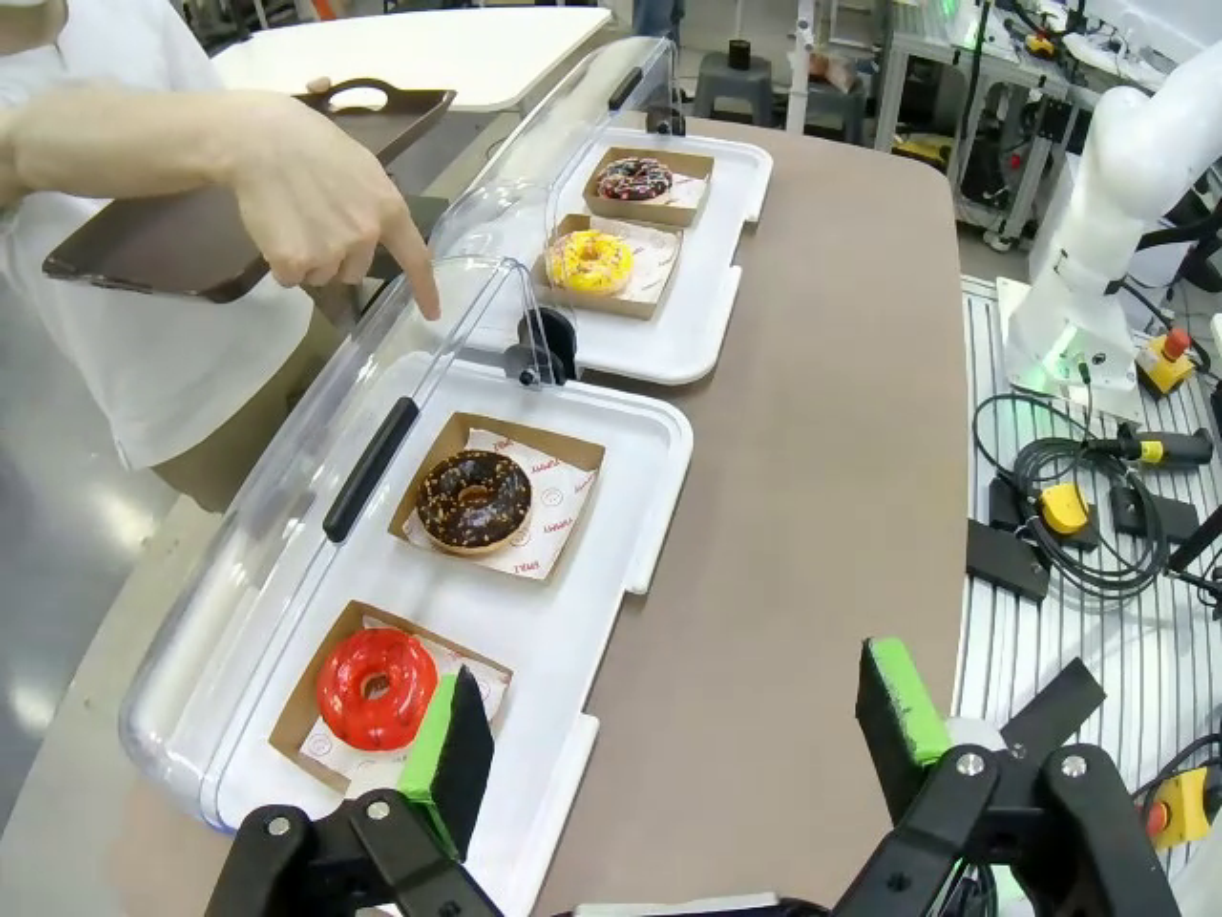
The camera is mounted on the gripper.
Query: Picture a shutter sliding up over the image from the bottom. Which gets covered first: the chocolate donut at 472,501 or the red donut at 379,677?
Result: the red donut
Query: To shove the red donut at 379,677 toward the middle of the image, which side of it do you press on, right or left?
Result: left
